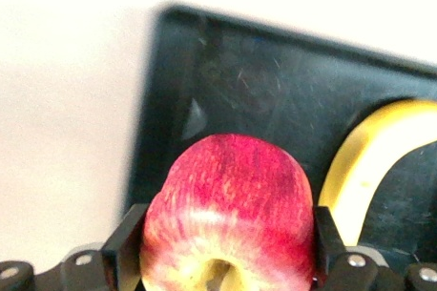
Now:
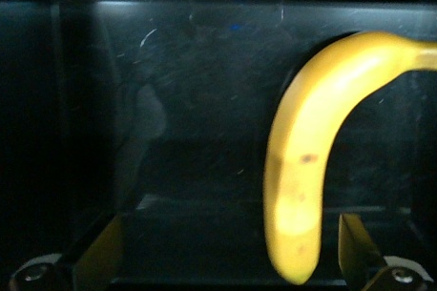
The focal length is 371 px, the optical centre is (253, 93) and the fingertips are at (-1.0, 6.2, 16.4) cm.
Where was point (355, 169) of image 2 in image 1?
[390, 200]
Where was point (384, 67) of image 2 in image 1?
[434, 130]
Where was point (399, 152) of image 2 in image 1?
[427, 194]
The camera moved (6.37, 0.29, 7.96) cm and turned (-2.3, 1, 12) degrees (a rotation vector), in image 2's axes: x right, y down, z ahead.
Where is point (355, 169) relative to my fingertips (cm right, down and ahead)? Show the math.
Same point in image 1: (390, 200)
Lens distortion: small
With the camera's turn undone = (390, 200) rotated by (2.3, -1, -12) degrees = (399, 154)
Parallax in x = 399 - 355 = 44 px
Pixels from centre = 399 - 253 = 146 px
Depth = (focal length · move right - pixels from centre · move ahead) / parallax = (371 · 6.37 - 146 · 7.96) / 44 = (2363.27 - 1162.16) / 44 = 1201.11 / 44 = 27.3 cm
Right of the camera = (x - centre x) · depth / focal length = (355 - 253) · 27.3 / 371 = 7.5 cm
Down from the camera = (y - centre y) · depth / focal length = (169 - 93) · 27.3 / 371 = 5.6 cm
Offset = (right, down, depth) - fingertips = (7.5, 5.6, 27.3) - (-1.0, 6.2, 16.4) = (8.5, -0.6, 10.9) cm
Between the fingers? no
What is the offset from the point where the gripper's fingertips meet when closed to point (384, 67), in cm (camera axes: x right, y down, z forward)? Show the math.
Same point in image 1: (434, 130)
Lens distortion: small
With the camera's turn undone = (434, 130) rotated by (2.3, -1, -12) degrees = (428, 78)
Parallax in x = 428 - 384 = 44 px
Pixels from centre = 428 - 253 = 175 px
Depth = (focal length · move right - pixels from centre · move ahead) / parallax = (371 · 6.37 - 175 · 7.96) / 44 = (2363.27 - 1393) / 44 = 970.27 / 44 = 22.1 cm
Right of the camera = (x - centre x) · depth / focal length = (384 - 253) · 22.1 / 371 = 7.8 cm
Down from the camera = (y - centre y) · depth / focal length = (67 - 93) · 22.1 / 371 = -1.5 cm
Offset = (right, down, depth) - fingertips = (7.8, -1.5, 22.1) - (-1.0, 6.2, 16.4) = (8.8, -7.7, 5.7) cm
Between the fingers? no
